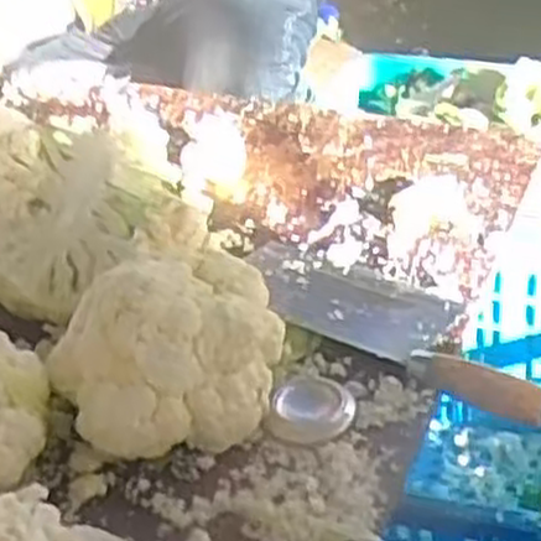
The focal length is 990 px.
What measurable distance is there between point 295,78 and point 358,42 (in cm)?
64.7

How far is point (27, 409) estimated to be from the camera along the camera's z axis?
1.966 feet

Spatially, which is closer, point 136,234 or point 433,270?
point 136,234

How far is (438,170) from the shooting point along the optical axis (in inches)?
35.45

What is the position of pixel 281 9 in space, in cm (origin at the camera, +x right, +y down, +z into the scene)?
(1.3, -30.0, 114.0)

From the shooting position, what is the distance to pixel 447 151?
3.033 feet

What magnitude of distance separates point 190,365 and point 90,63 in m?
0.797

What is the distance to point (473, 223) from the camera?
2.749 feet

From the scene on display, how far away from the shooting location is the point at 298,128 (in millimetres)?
977

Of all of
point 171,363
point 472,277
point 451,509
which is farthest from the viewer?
point 472,277

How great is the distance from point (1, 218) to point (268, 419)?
0.272m

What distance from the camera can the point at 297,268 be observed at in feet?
2.577

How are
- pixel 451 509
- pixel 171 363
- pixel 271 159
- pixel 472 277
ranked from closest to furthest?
1. pixel 171 363
2. pixel 451 509
3. pixel 472 277
4. pixel 271 159

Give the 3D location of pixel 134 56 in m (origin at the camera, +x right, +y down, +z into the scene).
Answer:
(-0.169, -0.267, 1.252)

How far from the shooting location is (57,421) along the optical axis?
2.178 feet

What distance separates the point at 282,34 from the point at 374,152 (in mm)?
267

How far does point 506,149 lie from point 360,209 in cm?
17.4

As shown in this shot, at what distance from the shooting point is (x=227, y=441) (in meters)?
0.629

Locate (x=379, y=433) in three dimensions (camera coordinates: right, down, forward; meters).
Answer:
(0.071, 0.107, 0.643)

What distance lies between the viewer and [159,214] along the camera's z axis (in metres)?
0.720

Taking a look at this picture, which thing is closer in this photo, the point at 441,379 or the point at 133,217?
the point at 441,379

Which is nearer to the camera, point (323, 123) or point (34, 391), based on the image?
point (34, 391)

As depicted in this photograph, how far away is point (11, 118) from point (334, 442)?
43.7 centimetres
